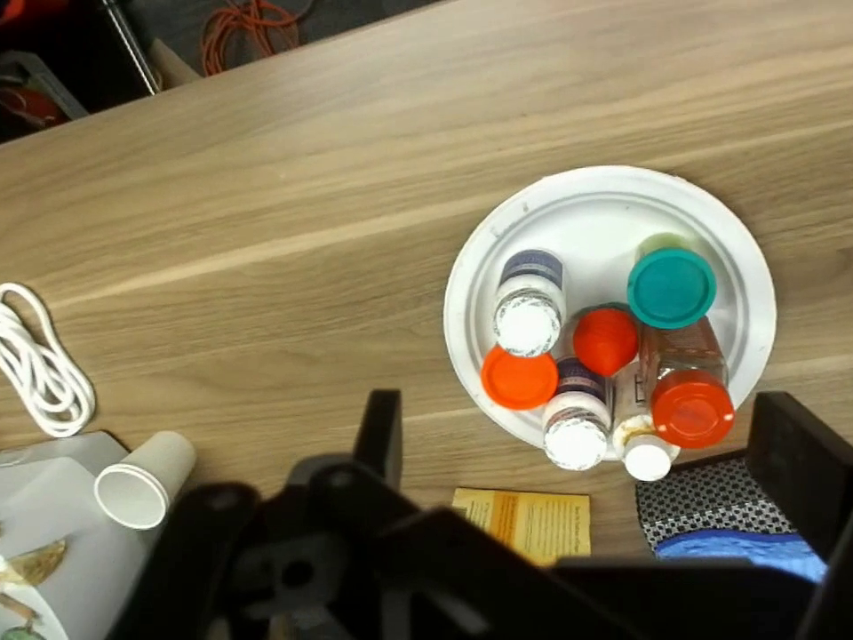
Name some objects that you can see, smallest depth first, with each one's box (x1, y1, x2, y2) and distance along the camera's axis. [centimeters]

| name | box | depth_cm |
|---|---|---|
| orange plastic cap | [651, 370, 735, 448] | 35.7 |
| red-capped clear bottle | [639, 317, 735, 449] | 36.6 |
| white-capped small bottle | [493, 250, 567, 357] | 37.8 |
| white-capped small bottle | [611, 361, 681, 482] | 39.1 |
| teal-lidded container | [626, 233, 716, 330] | 39.1 |
| white-capped small bottle | [544, 356, 611, 470] | 40.4 |
| white plate | [443, 166, 777, 448] | 43.0 |
| orange plastic cap | [573, 308, 638, 377] | 43.1 |
| orange plastic cap | [481, 346, 559, 411] | 43.1 |
| blue black mesh cloth | [635, 454, 825, 581] | 44.4 |
| yellow paper packet | [451, 488, 591, 565] | 49.3 |
| white paper cup | [94, 431, 195, 530] | 53.3 |

